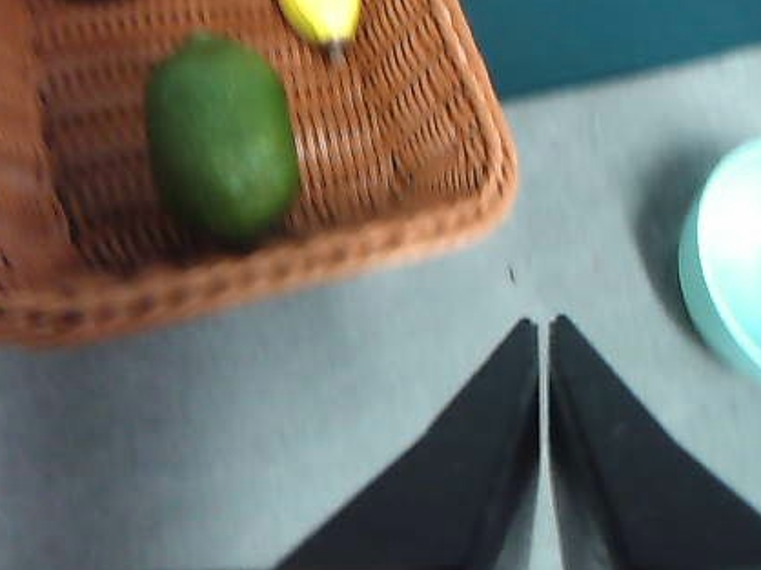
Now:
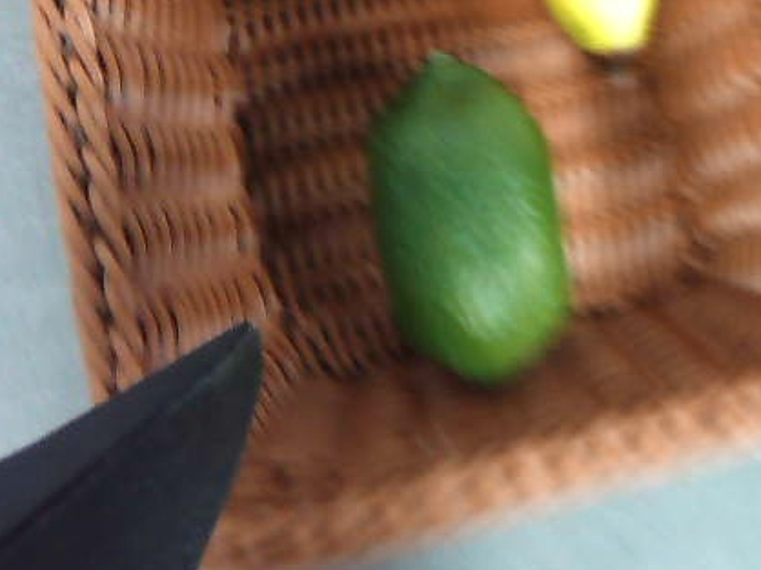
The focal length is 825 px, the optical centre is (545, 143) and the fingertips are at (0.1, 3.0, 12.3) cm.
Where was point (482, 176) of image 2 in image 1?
[231, 92]
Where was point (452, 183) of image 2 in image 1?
[208, 96]
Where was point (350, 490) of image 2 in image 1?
[125, 284]
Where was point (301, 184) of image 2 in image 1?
[90, 141]
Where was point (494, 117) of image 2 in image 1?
[240, 60]
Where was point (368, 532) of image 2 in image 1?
[138, 311]
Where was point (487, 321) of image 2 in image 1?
[234, 183]
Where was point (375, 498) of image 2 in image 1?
[146, 289]
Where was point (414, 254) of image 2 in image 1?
[179, 139]
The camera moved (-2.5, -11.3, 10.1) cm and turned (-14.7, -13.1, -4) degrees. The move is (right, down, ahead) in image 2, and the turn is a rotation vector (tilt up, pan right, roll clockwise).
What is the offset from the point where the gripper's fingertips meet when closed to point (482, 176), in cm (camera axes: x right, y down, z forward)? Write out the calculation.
In image 1: (231, 92)
Lens distortion: small
Without the rotation = (231, 92) rotated by (14.7, 13.1, 4) degrees = (435, -136)
Parallax in y = -136 - 176 = -312 px
Pixels from centre = -136 - 143 = -279 px
Depth = (focal length * move down - pixels from centre * move ahead) / parallax = (825 * (-11.3) - (-279) * 10.1) / (-312) = (-9322.5 - (-2817.9)) / (-312) = -6504.6 / (-312) = 20.8 cm
Right of the camera = (x - centre x) * depth / focal length = (482 - 545) * 20.8 / 825 = -1.6 cm
Down from the camera = (y - centre y) * depth / focal length = (176 - 143) * 20.8 / 825 = 0.8 cm
Offset = (right, down, depth) - fingertips = (-1.6, 0.8, 20.8) - (0.1, 3.0, 12.3) = (-1.7, -2.2, 8.5) cm
Would the fingertips close on that exact spot? no
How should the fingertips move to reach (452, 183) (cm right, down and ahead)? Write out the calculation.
In image 1: (208, 96)
Lens distortion: small
Without the rotation = (208, 96) rotated by (14.7, 13.1, 4) degrees = (413, -132)
Parallax in y = -132 - 183 = -315 px
Pixels from centre = -132 - 143 = -275 px
Depth = (focal length * move down - pixels from centre * move ahead) / parallax = (825 * (-11.3) - (-275) * 10.1) / (-315) = (-9322.5 - (-2777.5)) / (-315) = -6545 / (-315) = 20.8 cm
Right of the camera = (x - centre x) * depth / focal length = (452 - 545) * 20.8 / 825 = -2.3 cm
Down from the camera = (y - centre y) * depth / focal length = (183 - 143) * 20.8 / 825 = 1.0 cm
Offset = (right, down, depth) - fingertips = (-2.3, 1.0, 20.8) - (0.1, 3.0, 12.3) = (-2.4, -2.0, 8.5) cm
Would the fingertips close on that exact spot? no
